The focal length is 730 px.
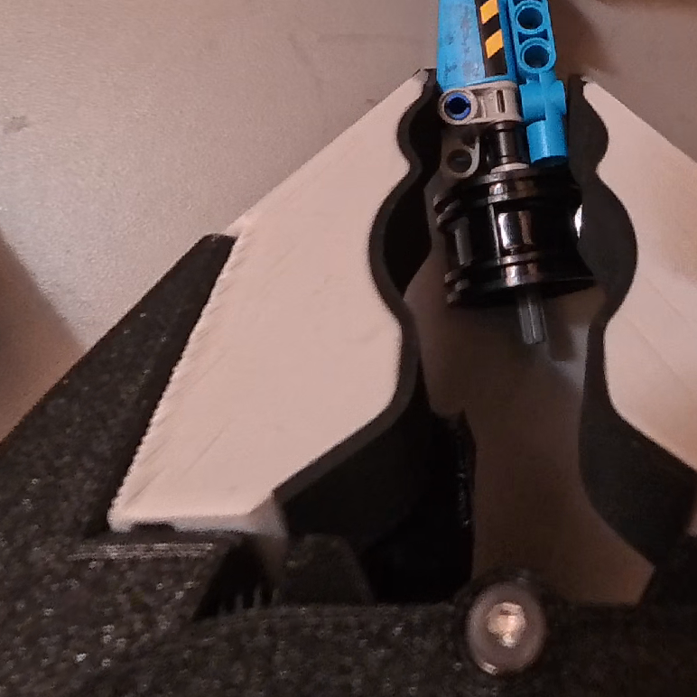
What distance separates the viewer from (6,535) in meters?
0.07

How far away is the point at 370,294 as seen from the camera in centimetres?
8.7

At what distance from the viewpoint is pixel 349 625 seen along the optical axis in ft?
0.20

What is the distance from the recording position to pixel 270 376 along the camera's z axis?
8.2 cm

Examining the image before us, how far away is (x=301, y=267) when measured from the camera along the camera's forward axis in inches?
3.63

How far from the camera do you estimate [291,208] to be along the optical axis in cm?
10.1
